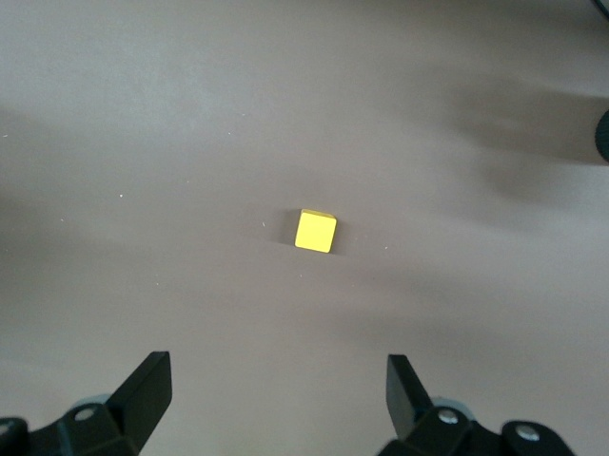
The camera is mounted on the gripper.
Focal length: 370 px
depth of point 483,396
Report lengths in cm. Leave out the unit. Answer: 61.5
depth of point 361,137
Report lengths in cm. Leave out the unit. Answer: 54.2
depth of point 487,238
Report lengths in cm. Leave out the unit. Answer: 56.8
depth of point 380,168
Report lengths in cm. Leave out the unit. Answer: 55.0
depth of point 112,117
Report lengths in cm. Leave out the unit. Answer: 53.9
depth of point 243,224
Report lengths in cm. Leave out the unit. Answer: 56.6
